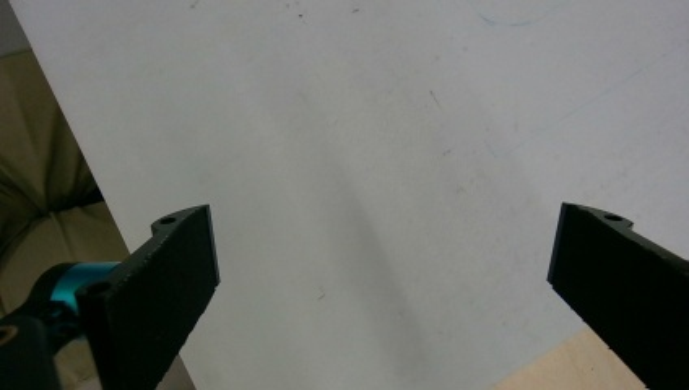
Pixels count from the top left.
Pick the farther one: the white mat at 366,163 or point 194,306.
The farther one is the white mat at 366,163.
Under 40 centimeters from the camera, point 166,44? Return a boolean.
true
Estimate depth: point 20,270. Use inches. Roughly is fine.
Maybe 14 inches.
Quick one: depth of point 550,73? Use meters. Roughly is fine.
0.25 meters or so.
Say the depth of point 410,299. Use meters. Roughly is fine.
Close to 0.23 meters.
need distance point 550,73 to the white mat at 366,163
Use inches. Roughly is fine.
I'd say 6 inches.
